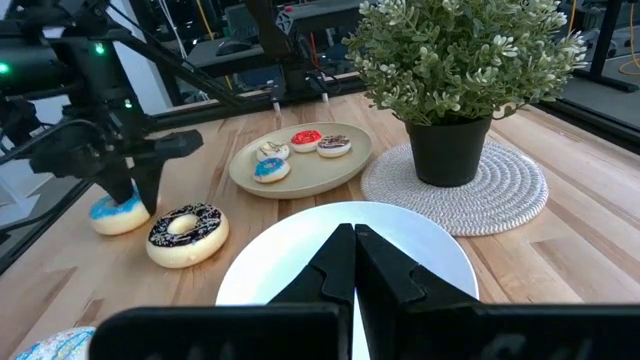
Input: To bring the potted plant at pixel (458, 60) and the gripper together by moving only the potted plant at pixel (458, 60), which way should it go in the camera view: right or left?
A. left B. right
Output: A.
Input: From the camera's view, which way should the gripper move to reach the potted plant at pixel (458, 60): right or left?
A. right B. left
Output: A.
